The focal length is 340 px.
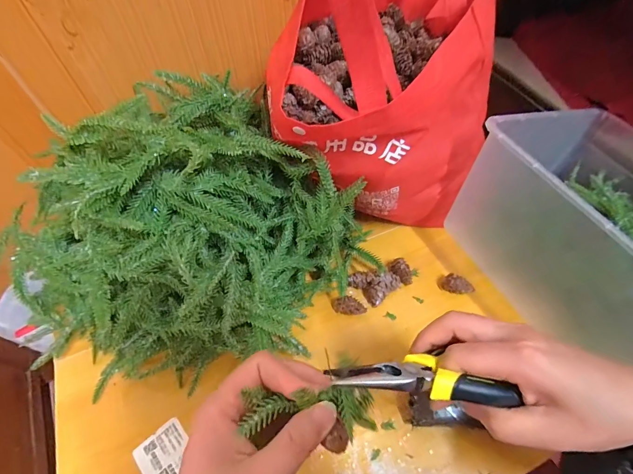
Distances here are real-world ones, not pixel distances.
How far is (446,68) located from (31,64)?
497 mm

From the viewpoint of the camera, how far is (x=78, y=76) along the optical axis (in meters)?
0.462

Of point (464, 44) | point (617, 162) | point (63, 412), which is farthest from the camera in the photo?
point (617, 162)

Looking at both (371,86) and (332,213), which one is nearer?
(371,86)

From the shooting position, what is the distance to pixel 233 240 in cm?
29.7

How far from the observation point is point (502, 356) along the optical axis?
0.670 feet

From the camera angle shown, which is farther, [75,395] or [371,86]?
[75,395]

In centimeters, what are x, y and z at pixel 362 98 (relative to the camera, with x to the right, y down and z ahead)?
(3.6, -10.7, 26.3)

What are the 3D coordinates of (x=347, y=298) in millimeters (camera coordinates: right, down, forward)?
(37, 73, 403)

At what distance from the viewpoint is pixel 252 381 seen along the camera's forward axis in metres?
0.188

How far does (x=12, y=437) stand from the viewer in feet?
2.033

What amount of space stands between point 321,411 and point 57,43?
0.529 m

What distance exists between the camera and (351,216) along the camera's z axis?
1.284 feet

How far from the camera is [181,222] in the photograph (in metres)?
0.285

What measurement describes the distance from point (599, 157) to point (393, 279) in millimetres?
375

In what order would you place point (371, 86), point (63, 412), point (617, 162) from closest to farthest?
point (371, 86), point (63, 412), point (617, 162)

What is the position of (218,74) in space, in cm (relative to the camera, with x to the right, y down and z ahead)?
(-15.4, -25.7, 53.3)

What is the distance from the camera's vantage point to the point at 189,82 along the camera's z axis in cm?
30.9

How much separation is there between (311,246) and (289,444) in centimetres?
24.7

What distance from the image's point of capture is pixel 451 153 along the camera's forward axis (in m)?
0.390

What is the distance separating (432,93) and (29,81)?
0.502 meters

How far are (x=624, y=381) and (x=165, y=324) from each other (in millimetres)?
342

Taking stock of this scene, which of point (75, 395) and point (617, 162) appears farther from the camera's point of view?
point (617, 162)
